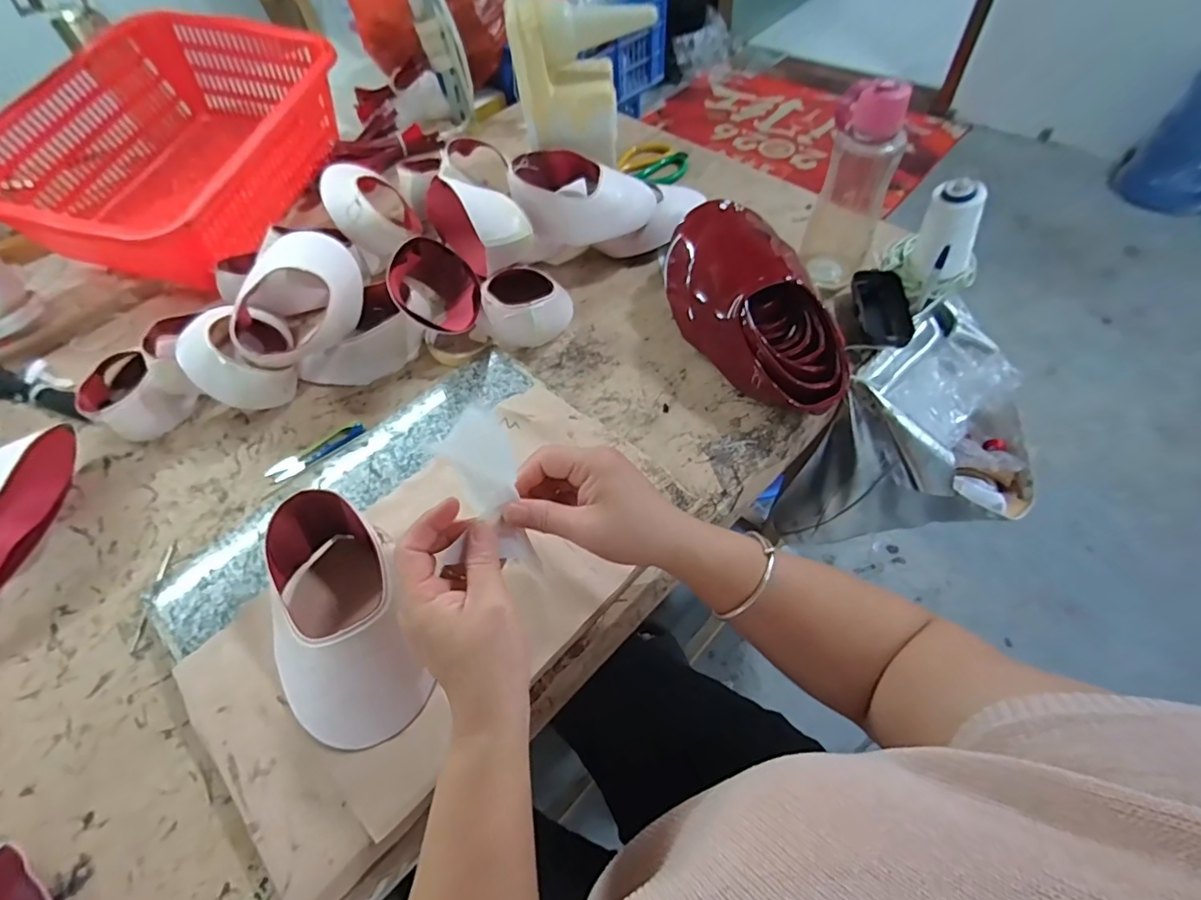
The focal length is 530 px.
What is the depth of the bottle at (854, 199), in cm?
57.5
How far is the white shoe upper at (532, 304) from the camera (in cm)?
61.2
